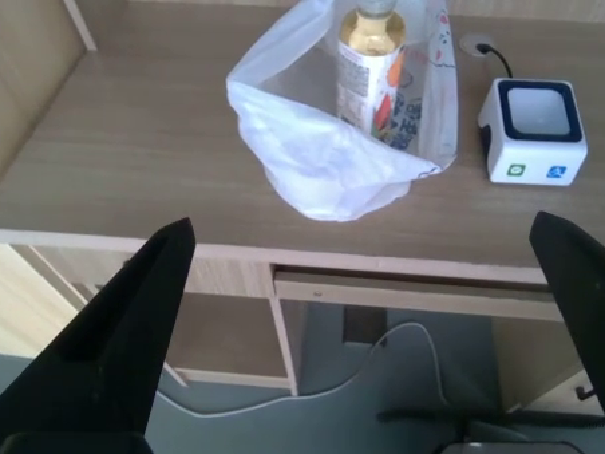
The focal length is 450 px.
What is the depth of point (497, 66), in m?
0.655
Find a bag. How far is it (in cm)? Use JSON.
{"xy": [339, 174], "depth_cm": 42.6}
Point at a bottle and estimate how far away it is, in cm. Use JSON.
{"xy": [371, 27], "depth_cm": 44.5}
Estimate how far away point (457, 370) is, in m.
1.131
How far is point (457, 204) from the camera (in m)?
0.509
